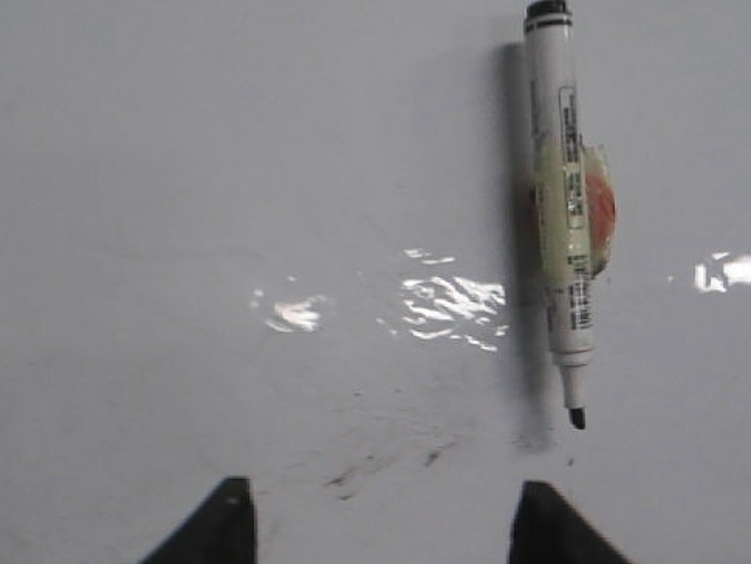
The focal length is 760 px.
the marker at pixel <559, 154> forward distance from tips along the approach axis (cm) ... 14.5
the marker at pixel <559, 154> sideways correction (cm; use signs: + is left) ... -5.6
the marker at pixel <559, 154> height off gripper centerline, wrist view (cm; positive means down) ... -3.5
